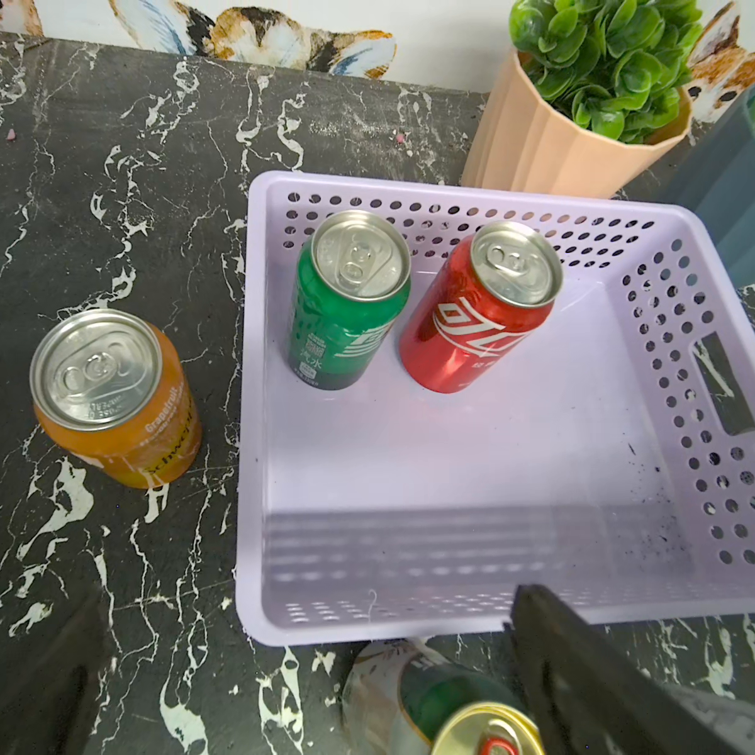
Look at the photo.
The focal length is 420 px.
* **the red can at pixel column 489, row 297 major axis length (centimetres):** 11.7
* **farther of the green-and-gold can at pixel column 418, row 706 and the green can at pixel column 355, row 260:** green can
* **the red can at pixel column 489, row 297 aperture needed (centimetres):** 6.0
